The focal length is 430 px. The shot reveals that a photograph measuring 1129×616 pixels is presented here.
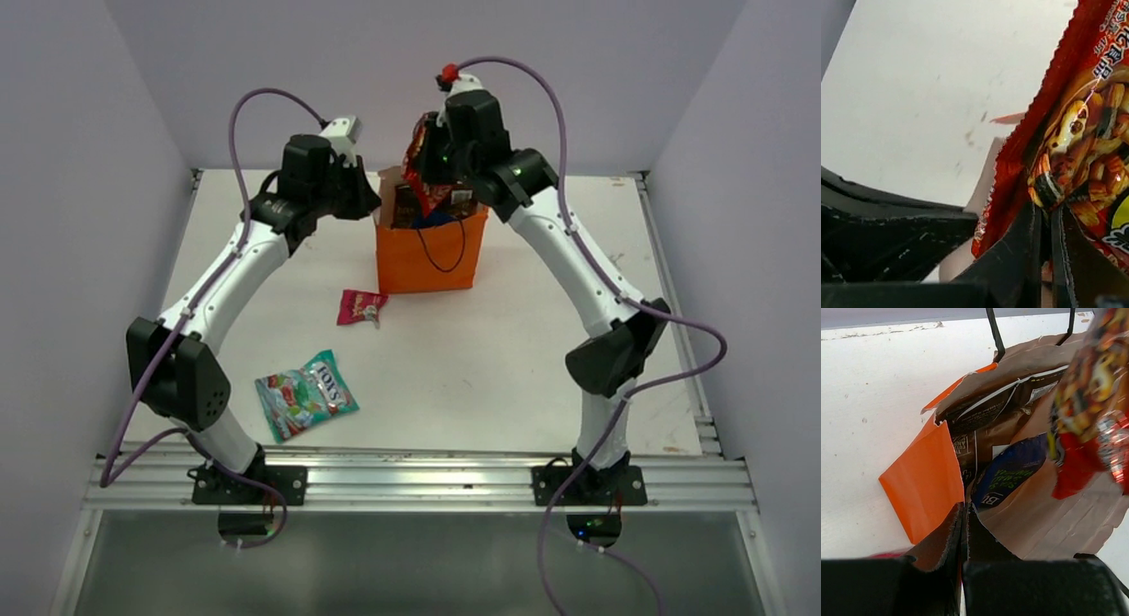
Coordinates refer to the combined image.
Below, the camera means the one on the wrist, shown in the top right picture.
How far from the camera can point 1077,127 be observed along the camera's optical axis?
11.9 centimetres

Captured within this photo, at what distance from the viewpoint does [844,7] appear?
0.797m

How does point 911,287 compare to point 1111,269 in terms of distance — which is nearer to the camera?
point 911,287

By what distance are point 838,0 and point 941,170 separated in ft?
1.279

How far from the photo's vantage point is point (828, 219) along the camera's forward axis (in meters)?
0.200

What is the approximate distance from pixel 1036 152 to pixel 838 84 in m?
0.652

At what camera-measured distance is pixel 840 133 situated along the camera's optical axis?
0.699 metres

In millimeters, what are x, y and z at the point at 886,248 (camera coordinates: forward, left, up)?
(230, 44, -48)

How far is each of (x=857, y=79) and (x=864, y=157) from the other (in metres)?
0.132

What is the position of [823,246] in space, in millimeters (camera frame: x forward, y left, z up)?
(205, 66, -42)

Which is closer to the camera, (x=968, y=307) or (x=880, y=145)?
(x=968, y=307)

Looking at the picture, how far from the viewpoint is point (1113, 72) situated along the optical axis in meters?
0.120

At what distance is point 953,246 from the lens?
257mm

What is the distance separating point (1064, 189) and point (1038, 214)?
11 millimetres

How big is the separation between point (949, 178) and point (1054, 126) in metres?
0.469

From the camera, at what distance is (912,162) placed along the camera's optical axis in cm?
62.3

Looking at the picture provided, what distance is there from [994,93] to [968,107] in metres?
0.041

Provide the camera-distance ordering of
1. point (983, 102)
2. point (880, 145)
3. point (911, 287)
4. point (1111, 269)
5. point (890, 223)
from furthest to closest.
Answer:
point (880, 145) → point (983, 102) → point (890, 223) → point (1111, 269) → point (911, 287)

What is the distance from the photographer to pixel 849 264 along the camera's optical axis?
222 millimetres

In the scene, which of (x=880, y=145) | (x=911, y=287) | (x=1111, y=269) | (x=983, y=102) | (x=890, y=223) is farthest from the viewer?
(x=880, y=145)

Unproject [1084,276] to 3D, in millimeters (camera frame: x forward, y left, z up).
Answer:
(80, -21, -24)

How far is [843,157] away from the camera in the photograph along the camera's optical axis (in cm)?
68.2

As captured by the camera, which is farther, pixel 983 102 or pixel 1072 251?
pixel 983 102
